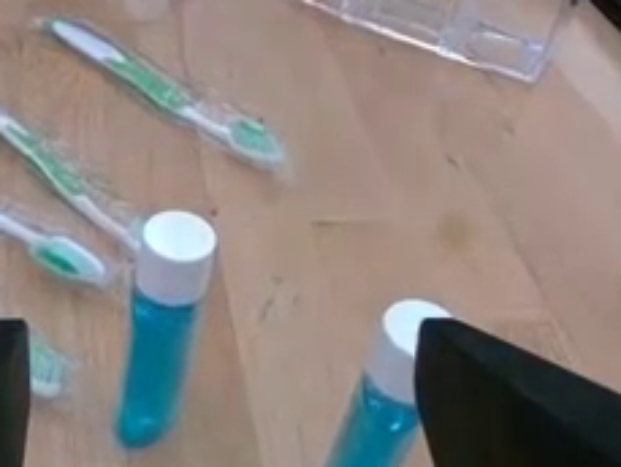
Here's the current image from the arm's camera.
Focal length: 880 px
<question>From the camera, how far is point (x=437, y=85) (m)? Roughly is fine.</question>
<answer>The camera is 0.54 m from point (x=437, y=85).</answer>
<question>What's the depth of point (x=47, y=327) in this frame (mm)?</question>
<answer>I'd estimate 337 mm.</answer>
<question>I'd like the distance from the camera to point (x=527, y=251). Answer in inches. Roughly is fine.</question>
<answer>Its depth is about 17 in.</answer>
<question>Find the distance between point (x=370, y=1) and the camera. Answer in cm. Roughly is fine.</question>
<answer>It's roughly 56 cm from the lens.</answer>
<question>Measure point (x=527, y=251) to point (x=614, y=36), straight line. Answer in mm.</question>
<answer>I'd say 258 mm.</answer>
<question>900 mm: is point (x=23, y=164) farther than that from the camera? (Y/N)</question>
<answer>N</answer>
